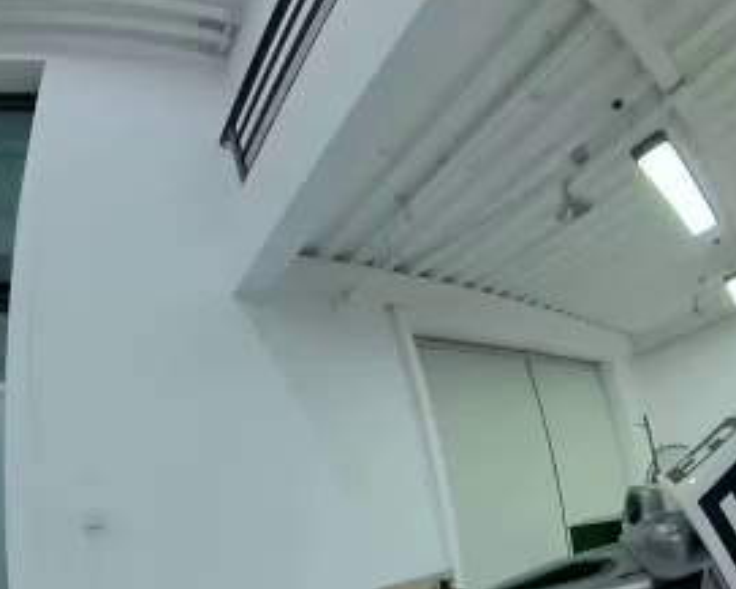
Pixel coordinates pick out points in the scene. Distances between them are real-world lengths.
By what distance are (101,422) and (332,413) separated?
1.185 m

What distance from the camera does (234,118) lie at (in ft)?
8.491

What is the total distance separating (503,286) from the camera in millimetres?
3421

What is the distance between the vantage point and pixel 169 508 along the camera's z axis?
137.4cm

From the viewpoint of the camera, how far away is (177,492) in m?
1.430

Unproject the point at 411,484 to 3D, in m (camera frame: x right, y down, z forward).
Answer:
(0.297, 1.036, 2.236)

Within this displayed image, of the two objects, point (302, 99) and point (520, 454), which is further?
point (520, 454)

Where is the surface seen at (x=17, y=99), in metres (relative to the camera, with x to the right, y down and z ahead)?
(-2.365, -1.705, 2.358)

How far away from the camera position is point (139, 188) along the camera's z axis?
2.118 metres

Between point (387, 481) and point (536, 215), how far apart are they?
5.867 ft

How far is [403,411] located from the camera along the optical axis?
245.3 centimetres

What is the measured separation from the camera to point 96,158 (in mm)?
2061

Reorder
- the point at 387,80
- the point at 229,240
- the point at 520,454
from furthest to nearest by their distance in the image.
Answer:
1. the point at 520,454
2. the point at 229,240
3. the point at 387,80

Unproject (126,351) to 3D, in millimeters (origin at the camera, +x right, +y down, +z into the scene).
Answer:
(-1054, 211, 1603)

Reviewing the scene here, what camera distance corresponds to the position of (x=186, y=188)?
90.80 inches

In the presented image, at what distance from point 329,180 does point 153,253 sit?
3.201ft

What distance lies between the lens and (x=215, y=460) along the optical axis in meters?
1.609

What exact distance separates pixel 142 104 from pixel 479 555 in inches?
148.36

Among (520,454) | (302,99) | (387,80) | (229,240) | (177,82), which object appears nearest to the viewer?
(387,80)

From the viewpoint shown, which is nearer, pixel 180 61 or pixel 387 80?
pixel 387 80

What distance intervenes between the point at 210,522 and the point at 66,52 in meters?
3.334

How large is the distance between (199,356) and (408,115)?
1384mm

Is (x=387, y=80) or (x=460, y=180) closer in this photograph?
(x=387, y=80)
